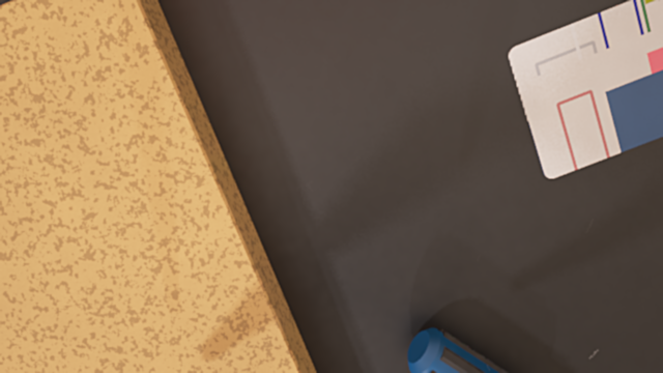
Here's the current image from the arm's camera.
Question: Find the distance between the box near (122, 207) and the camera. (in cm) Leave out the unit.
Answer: 14.7

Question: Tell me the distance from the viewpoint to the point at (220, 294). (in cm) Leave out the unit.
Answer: 15.4

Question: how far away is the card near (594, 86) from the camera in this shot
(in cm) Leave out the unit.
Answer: 16.5

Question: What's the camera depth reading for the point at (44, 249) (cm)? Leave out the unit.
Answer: 15.0

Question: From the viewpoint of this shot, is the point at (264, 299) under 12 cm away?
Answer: No

